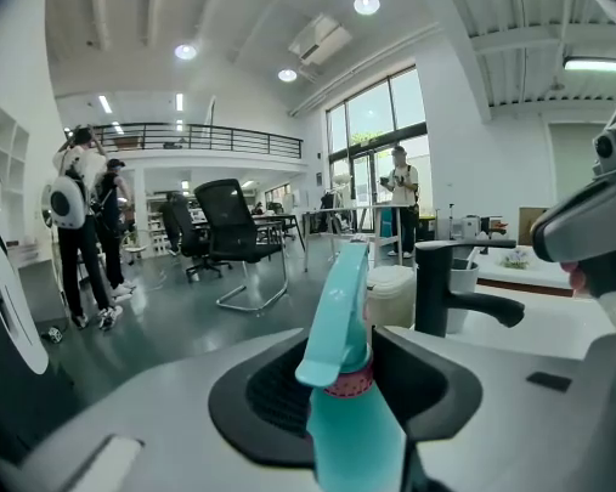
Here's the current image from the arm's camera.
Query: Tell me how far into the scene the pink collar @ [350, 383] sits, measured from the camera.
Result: Around 0.085 meters.
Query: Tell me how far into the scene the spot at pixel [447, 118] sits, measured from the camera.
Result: Around 2.460 meters.
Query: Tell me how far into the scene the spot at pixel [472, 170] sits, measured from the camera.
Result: Around 2.376 meters.
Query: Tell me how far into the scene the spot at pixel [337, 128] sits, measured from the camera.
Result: Around 5.126 meters.
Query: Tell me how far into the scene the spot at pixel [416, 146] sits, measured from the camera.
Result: Around 3.432 meters.
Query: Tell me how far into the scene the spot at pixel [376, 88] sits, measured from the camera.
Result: Around 3.767 meters.
